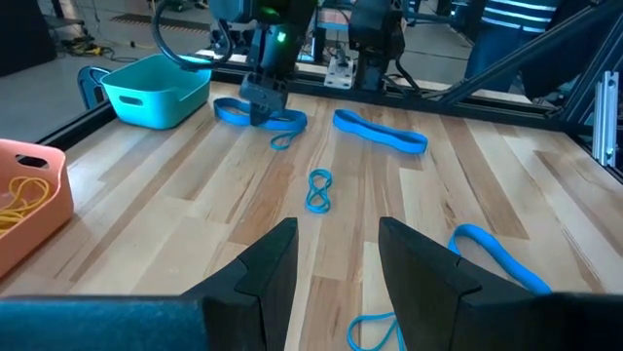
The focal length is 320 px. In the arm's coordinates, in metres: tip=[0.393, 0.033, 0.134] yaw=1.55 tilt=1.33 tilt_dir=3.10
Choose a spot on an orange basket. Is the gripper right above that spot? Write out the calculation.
Orange basket: at (26, 234)
Going straight down, the gripper lands: below the picture
Gap right in the picture ≈ -0.225 m
Gap up in the picture ≈ 0.094 m
Picture right, in the arm's axes = (cos(yaw), sin(yaw)) = (cos(1.55), sin(1.55)) = (0.021, 1.000)
Picture up, in the arm's axes = (-sin(yaw), cos(yaw)) = (-1.000, 0.021)
Move = gap right * picture right + gap up * picture up = -0.225 * (0.021, 1.000) + 0.094 * (-1.000, 0.021) = (-0.099, -0.223) m
Target = tip + move = (0.393, 0.033) + (-0.099, -0.223) = (0.294, -0.190) m
Distance to move = sqrt((-0.099)^2 + (-0.223)^2) = 0.244 m
Lined up (within 0.02 m)? 0.244 >= 0.02, so no
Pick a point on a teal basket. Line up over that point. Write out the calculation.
Teal basket: at (157, 93)
Going straight down, the gripper lands: below the picture
Gap right in the picture ≈ -0.204 m
Gap up in the picture ≈ 0.305 m
Picture right, in the arm's axes = (cos(yaw), sin(yaw)) = (cos(1.55), sin(1.55)) = (0.021, 1.000)
Picture up, in the arm's axes = (-sin(yaw), cos(yaw)) = (-1.000, 0.021)
Move = gap right * picture right + gap up * picture up = -0.204 * (0.021, 1.000) + 0.305 * (-1.000, 0.021) = (-0.309, -0.198) m
Target = tip + move = (0.393, 0.033) + (-0.309, -0.198) = (0.084, -0.165) m
Distance to move = sqrt((-0.309)^2 + (-0.198)^2) = 0.367 m
Lined up already (within 0.02 m)? 0.367 >= 0.02, so no
